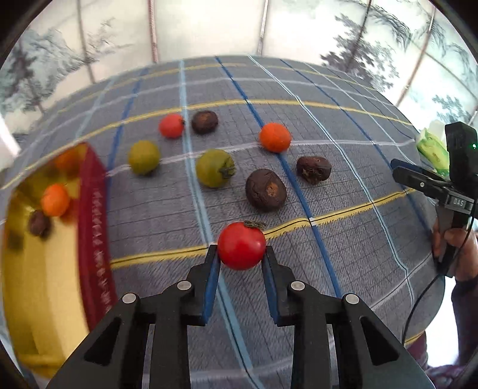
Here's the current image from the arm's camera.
estimated width of the red tomato at (241, 245) = 3.0 centimetres
the dark brown wrinkled fruit at (266, 192) ↔ the red tomato at (241, 245) distance = 6.4 centimetres
lens-to-dark brown wrinkled fruit at (266, 192) distance = 15.6 centimetres
camera range to the orange at (274, 137) = 19.3 centimetres
